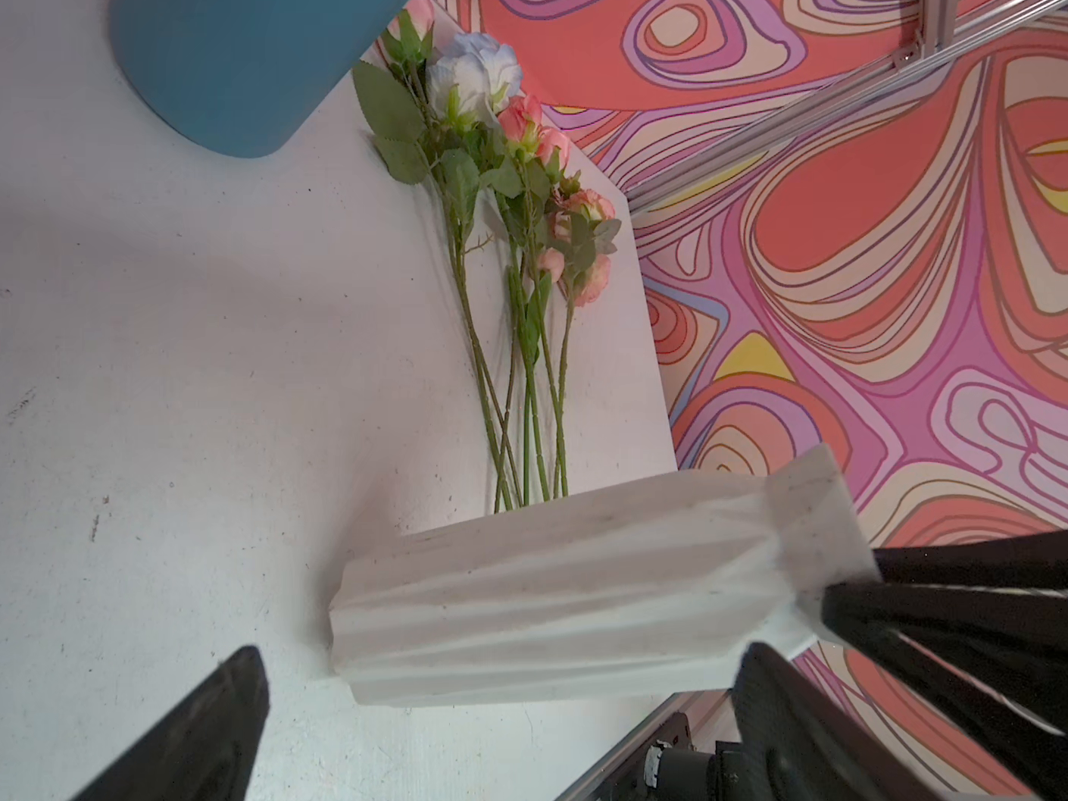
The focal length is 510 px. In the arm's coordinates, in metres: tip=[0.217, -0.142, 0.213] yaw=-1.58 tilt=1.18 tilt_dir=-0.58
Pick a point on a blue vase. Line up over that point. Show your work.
Blue vase: at (242, 23)
Going straight down, the gripper lands at: (108, 651)
Offset right in the image ≈ -0.040 m (as if seen from straight overhead; perspective puts the point's pixel right of the landing spot)
Offset up in the image ≈ 0.243 m
Image right, in the arm's axes = (cos(yaw), sin(yaw)) = (cos(-1.58), sin(-1.58)) = (-0.009, -1.000)
Image up, in the arm's axes = (-sin(yaw), cos(yaw)) = (1.000, -0.009)
Move = offset right × image right + offset up × image up = -0.040 × (-0.009, -1.000) + 0.243 × (1.000, -0.009) = (0.243, 0.038) m
Target = tip + move = (0.217, -0.142) + (0.243, 0.038) = (0.460, -0.104) m
Distance to move = √(0.243² + 0.038²) = 0.246 m
Lined up to begin with (within 0.02 m)? 0.246 ≥ 0.02, so no
